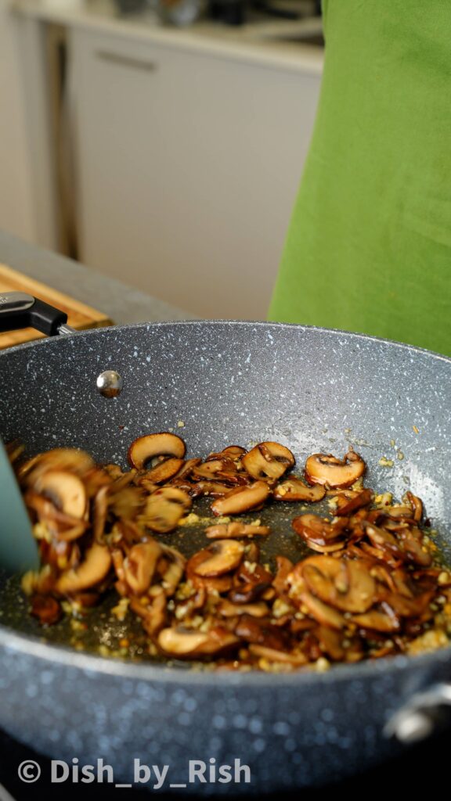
**Which is the more faraway one, the spot at (131, 429) or the sliced mushroom near (195, 641)?
Options: the spot at (131, 429) | the sliced mushroom near (195, 641)**
the spot at (131, 429)

**How much extra distance from the camera does the spot at (423, 164) have compared with the spot at (26, 651)?
Options: 21.1 cm | 43.4 cm | 62.3 cm | 30.2 cm**
21.1 cm

**how far is it the sliced mushroom near (195, 641) to the spot at (26, 651)
Options: 34.2 cm | 8.8 cm | 21.8 cm | 13.8 cm**
8.8 cm

**is the spot at (368, 684) closer than 100 cm to the camera
Options: No | Yes**
Yes

